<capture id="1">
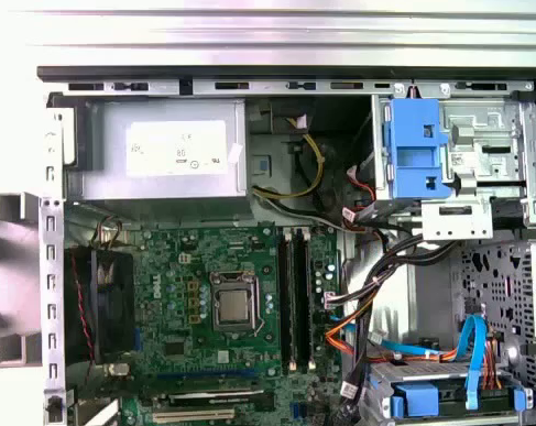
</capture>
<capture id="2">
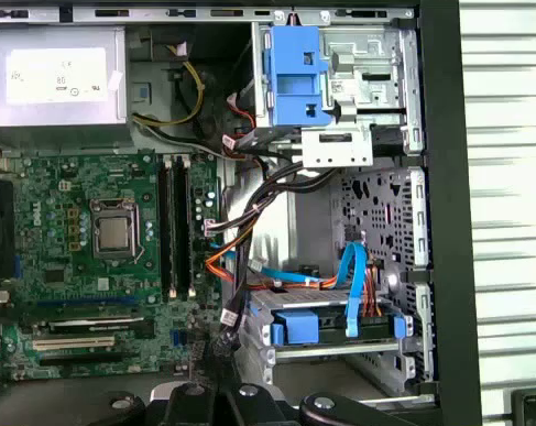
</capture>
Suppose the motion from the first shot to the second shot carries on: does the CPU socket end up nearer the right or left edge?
Left
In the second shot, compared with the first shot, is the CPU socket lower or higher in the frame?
Higher
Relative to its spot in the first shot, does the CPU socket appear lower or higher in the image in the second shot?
Higher
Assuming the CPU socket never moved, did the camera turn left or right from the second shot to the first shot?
Left
